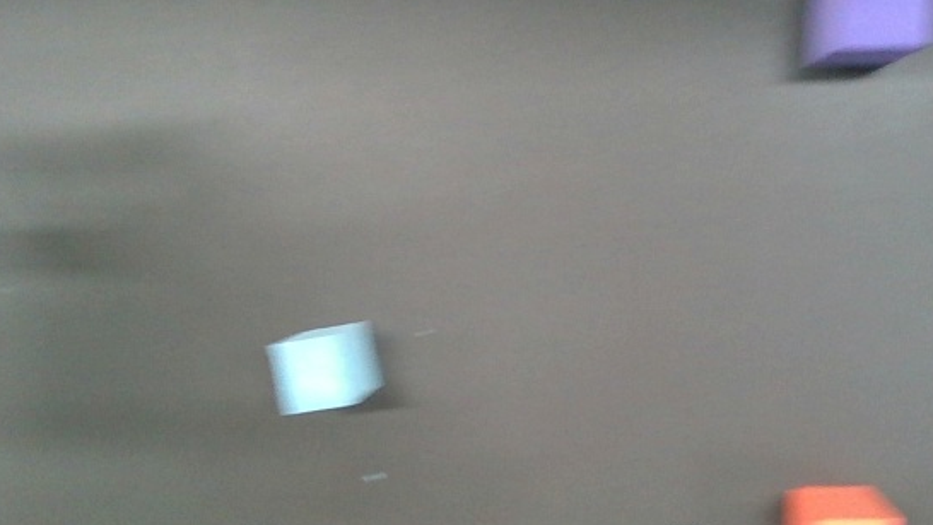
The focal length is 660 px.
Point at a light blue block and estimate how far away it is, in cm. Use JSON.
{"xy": [323, 366], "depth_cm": 57.1}
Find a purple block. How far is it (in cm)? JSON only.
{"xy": [874, 11], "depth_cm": 45.8}
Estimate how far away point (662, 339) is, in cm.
56.9
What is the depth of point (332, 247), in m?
0.595
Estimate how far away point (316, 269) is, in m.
0.600
